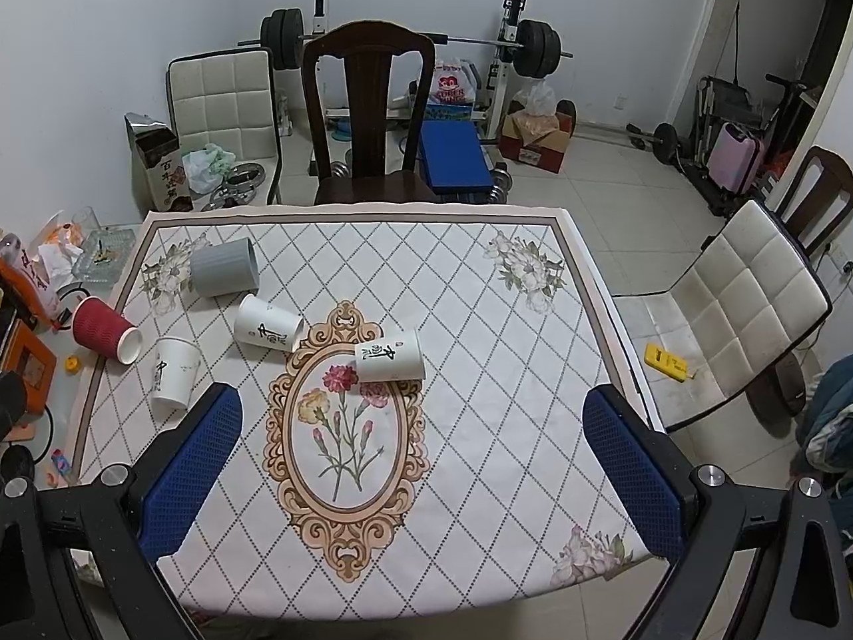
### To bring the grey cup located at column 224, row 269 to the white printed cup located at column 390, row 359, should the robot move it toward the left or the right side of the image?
right

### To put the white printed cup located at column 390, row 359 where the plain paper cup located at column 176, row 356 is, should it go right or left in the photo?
left

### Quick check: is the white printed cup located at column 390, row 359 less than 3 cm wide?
no

